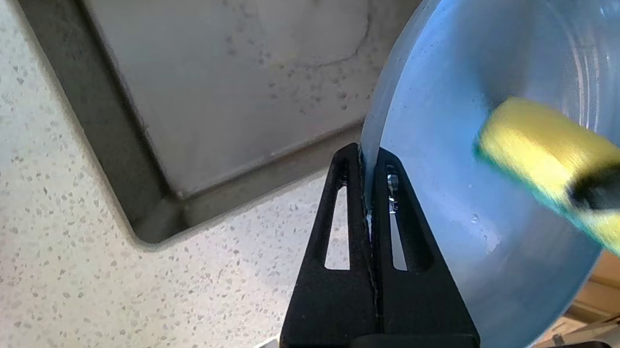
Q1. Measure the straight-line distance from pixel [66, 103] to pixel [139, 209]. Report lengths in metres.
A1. 0.100 metres

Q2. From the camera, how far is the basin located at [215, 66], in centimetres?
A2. 49.4 centimetres

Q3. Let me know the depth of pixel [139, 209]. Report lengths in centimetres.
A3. 31.9 centimetres

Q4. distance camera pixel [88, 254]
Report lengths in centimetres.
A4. 26.6 centimetres

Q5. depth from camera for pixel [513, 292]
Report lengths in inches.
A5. 8.5 inches

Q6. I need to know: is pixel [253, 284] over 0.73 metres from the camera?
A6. No

